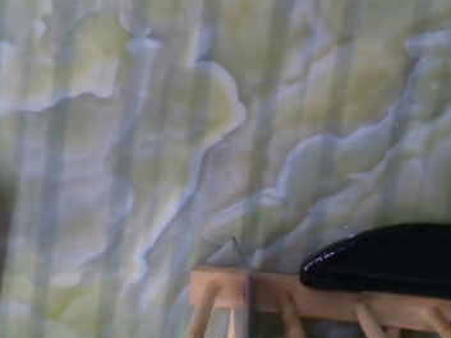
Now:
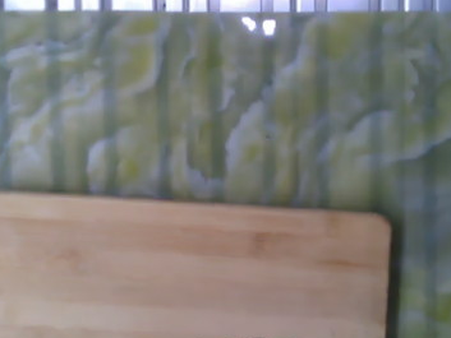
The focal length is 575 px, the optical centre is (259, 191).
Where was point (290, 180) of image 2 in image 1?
out of view
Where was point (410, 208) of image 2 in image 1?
[27, 174]
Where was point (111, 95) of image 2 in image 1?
out of view
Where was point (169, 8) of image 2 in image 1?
out of view
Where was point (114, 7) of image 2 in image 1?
out of view
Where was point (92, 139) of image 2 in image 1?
out of view
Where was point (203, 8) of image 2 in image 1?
out of view
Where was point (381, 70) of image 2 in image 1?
out of view
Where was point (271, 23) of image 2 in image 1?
out of view
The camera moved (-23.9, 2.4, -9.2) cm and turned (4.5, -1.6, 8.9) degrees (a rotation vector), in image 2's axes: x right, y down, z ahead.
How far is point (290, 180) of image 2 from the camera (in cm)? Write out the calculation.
In image 1: out of view, so can't triangulate
Estimated depth: about 43.5 cm
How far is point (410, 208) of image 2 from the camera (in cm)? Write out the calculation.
In image 1: (27, 174)
Lens distortion: small
Without the rotation = (27, 174) rotated by (-4.5, 1.6, -8.9) degrees = (48, 254)
Disparity in x = 48 - 410 = -362 px
Pixels from centre = 48 - 259 = -211 px
Depth = (focal length * move right - pixels from centre * move ahead) / disparity = (575 * (-23.9) - (-211) * (-9.2)) / (-362) = (-13742.5 - 1941.2) / (-362) = -15683.7 / (-362) = 43.3 cm
